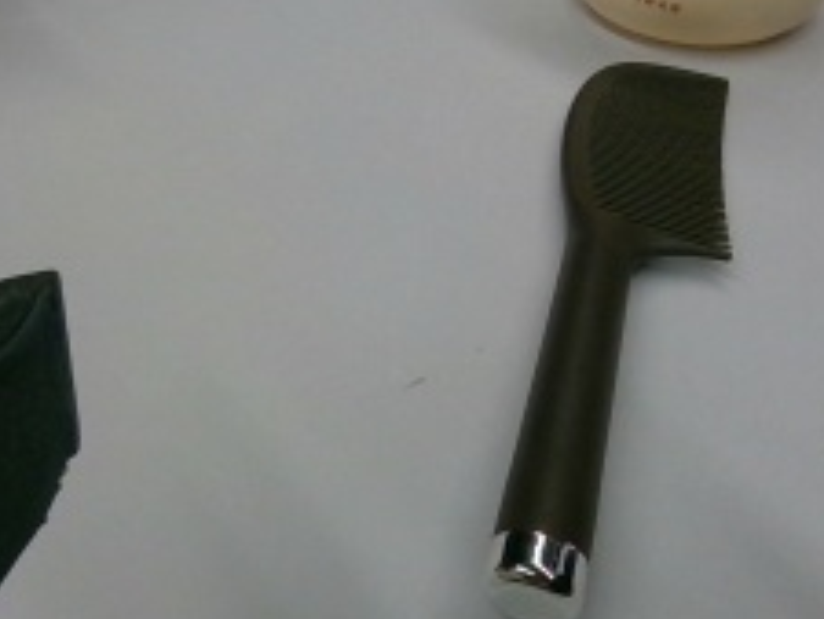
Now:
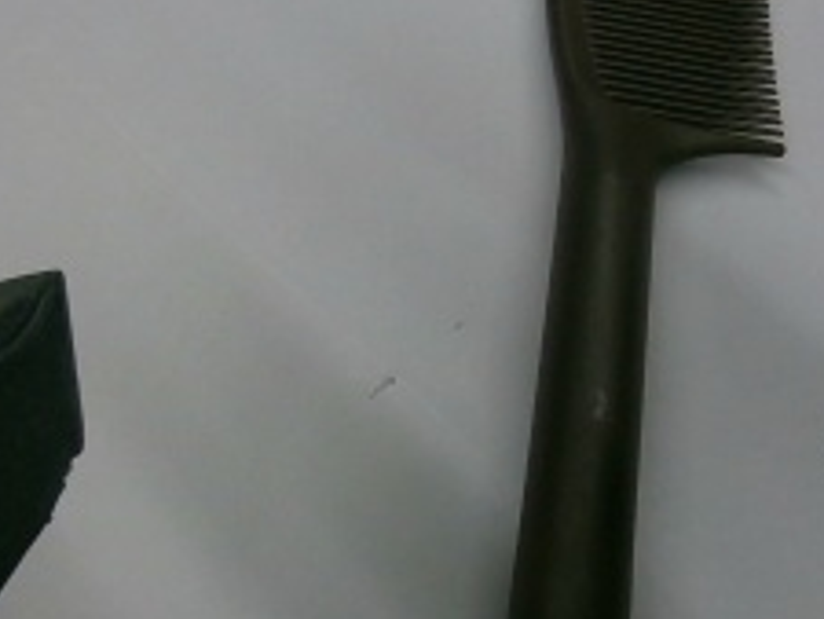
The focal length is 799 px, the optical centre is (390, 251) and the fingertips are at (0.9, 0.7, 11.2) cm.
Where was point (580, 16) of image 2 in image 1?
[585, 165]
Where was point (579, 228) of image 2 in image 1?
[572, 280]
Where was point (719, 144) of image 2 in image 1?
[683, 248]
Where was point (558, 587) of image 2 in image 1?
[543, 474]
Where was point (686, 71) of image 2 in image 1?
[661, 204]
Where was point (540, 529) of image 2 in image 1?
[531, 443]
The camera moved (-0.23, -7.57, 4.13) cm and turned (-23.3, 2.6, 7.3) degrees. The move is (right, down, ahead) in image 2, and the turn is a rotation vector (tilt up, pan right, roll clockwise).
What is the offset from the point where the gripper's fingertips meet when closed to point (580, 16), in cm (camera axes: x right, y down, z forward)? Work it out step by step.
Same point in image 1: (585, 165)
Lens distortion: small
Without the rotation = (585, 165) rotated by (23.3, -2.6, -7.3) degrees = (535, -223)
Shift in y = -223 - 16 = -239 px
Pixels from centre = -223 - 251 = -474 px
Depth = (focal length × move down - pixels from centre × move ahead) / shift = (799 × (-7.57) - (-474) × 4.13) / (-239) = (-6048.43 - (-1957.62)) / (-239) = -4090.81 / (-239) = 17.1 cm
Right of the camera = (x - centre x) × depth / focal length = (580 - 390) × 17.1 / 799 = 4.1 cm
Down from the camera = (y - centre y) × depth / focal length = (16 - 251) × 17.1 / 799 = -5.0 cm
Offset = (right, down, depth) - fingertips = (4.1, -5.0, 17.1) - (0.9, 0.7, 11.2) = (3.2, -5.7, 5.9) cm
Between the fingers? no
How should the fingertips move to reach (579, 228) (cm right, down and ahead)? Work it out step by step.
Same point in image 1: (572, 280)
Lens distortion: small
Without the rotation = (572, 280) rotated by (23.3, -2.6, -7.3) degrees = (527, -81)
Shift in y = -81 - 228 = -309 px
Pixels from centre = -81 - 251 = -332 px
Depth = (focal length × move down - pixels from centre × move ahead) / shift = (799 × (-7.57) - (-332) × 4.13) / (-309) = (-6048.43 - (-1371.16)) / (-309) = -4677.27 / (-309) = 15.1 cm
Right of the camera = (x - centre x) × depth / focal length = (579 - 390) × 15.1 / 799 = 3.6 cm
Down from the camera = (y - centre y) × depth / focal length = (228 - 251) × 15.1 / 799 = -0.4 cm
Offset = (right, down, depth) - fingertips = (3.6, -0.4, 15.1) - (0.9, 0.7, 11.2) = (2.7, -1.1, 3.9) cm
Between the fingers? no
